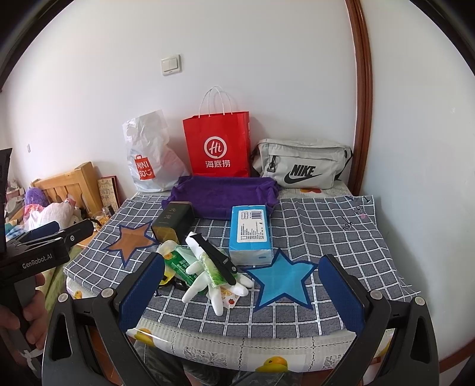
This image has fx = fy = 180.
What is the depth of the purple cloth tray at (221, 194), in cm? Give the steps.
Physical size: about 37.2 cm
Edge pixels: (168, 196), (278, 199)
Size in pixels = sqrt((278 - 168)^2 + (199 - 196)^2) = 110 px
Distance from the camera = focal length * physical size / size in pixels = 180 * 37.2 / 110 = 60.9 cm
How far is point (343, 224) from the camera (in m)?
0.48
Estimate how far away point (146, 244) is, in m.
0.46
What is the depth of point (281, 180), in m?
0.67
